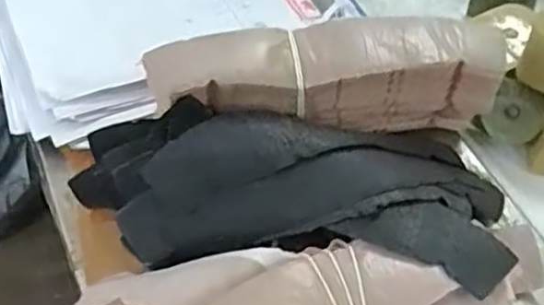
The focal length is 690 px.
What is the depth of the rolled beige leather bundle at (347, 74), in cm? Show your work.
Endpoints: (146, 74), (504, 74)
Actual size ≈ 19.3 cm
Apparent size = 504 - 146 = 358 px
Distance from the camera = focal length · actual size / apparent size = 690 · 19.3 / 358 = 37.2 cm
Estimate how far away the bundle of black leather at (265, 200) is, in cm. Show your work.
Endpoints: (78, 175), (502, 212)
Actual size ≈ 21.7 cm
Apparent size = √((502 - 78)² + (212 - 175)²) = 426 px
Distance from the camera = focal length · actual size / apparent size = 690 · 21.7 / 426 = 35.1 cm
